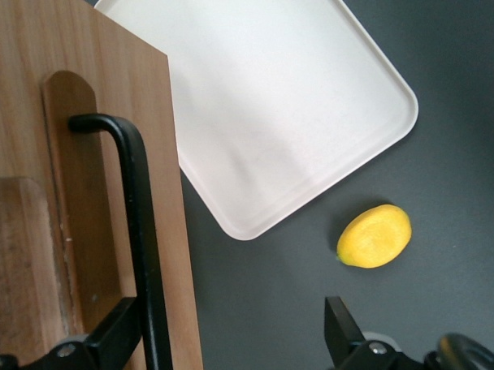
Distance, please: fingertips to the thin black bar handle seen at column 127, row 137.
About 9.2 cm.
